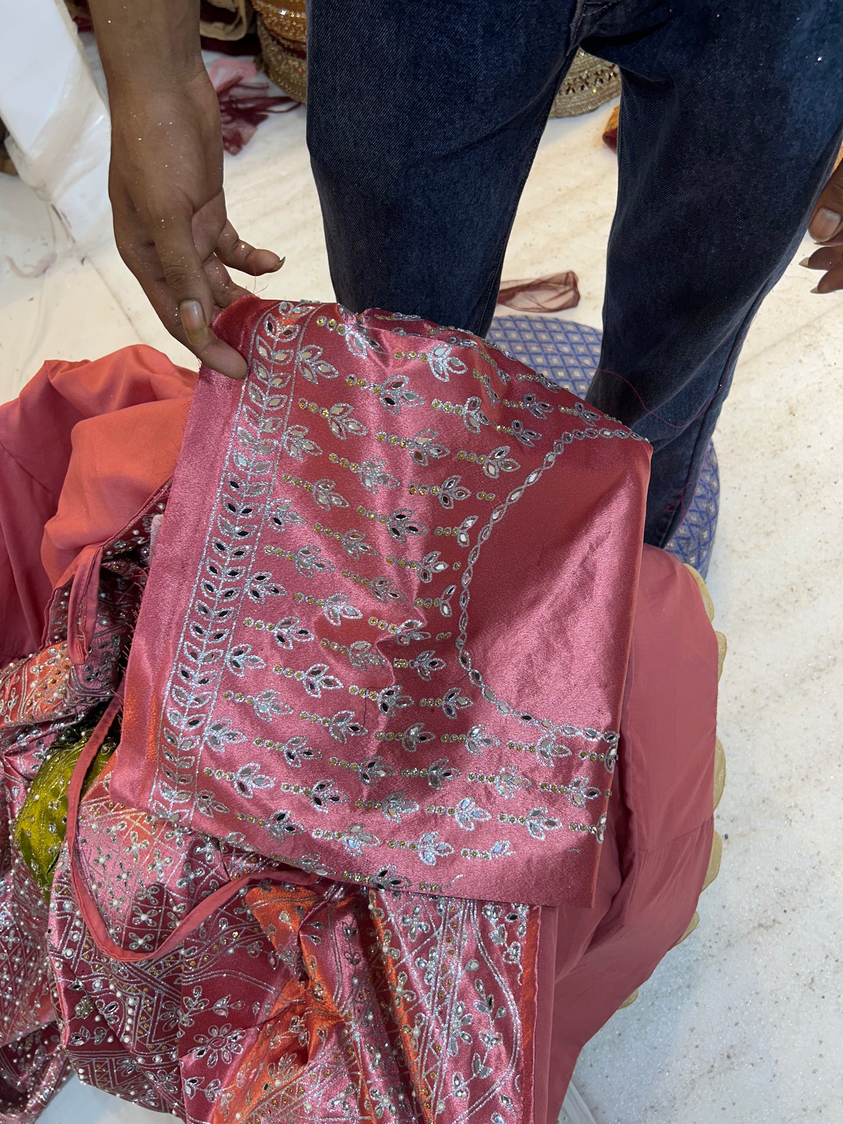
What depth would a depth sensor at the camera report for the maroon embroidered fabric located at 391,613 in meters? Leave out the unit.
0.746
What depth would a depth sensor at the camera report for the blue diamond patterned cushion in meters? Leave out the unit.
1.223
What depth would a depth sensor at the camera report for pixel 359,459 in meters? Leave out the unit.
0.743
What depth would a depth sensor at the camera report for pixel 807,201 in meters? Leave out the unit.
0.747
